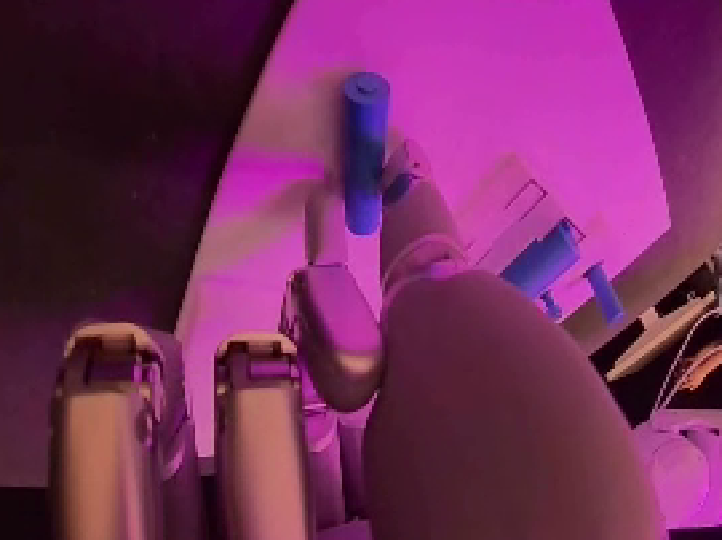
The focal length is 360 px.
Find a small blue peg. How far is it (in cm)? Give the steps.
Location: (365, 148)
Opposite edges: (360, 233), (367, 73)
Apparent span = √((367 - 360)² + (233 - 73)²) = 160 px
True span ≈ 4.9 cm
Depth = focal length · true span / apparent span = 360 · 4.9 / 160 = 11.0 cm
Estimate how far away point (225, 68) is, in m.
0.088
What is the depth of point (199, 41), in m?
0.079
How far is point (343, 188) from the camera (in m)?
0.130
